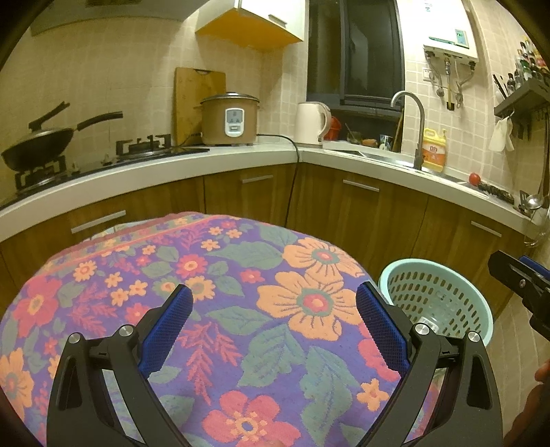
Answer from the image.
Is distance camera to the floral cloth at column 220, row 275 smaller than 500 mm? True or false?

true

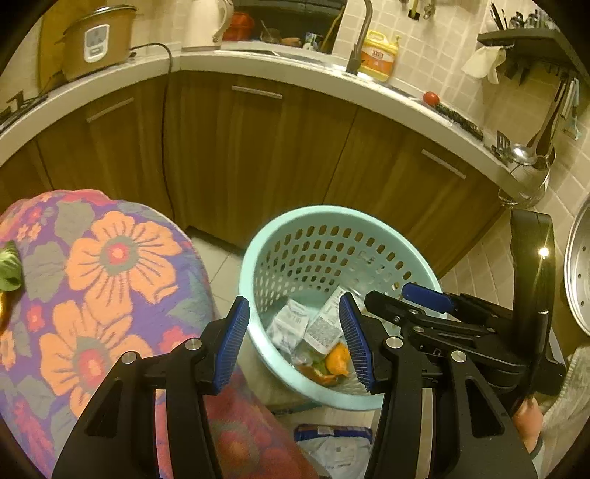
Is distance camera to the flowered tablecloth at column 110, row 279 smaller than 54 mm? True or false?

false

